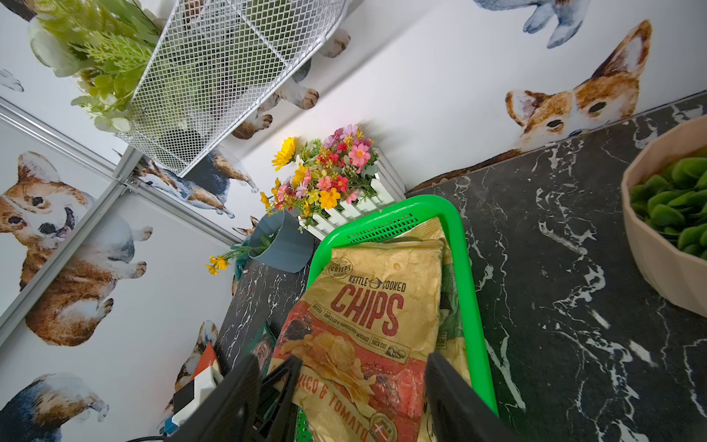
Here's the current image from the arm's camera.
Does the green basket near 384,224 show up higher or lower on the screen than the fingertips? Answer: Higher
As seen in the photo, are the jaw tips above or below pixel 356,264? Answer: Below
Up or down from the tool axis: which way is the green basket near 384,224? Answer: Down
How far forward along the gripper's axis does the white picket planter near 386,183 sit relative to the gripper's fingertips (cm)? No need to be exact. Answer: Approximately 38 cm
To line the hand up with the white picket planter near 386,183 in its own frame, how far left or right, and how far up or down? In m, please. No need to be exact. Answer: Right: 0.08 m, then down: 0.05 m
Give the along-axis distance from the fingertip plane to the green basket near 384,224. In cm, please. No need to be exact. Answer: Approximately 31 cm
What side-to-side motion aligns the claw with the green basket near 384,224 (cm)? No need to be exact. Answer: Right: 7 cm
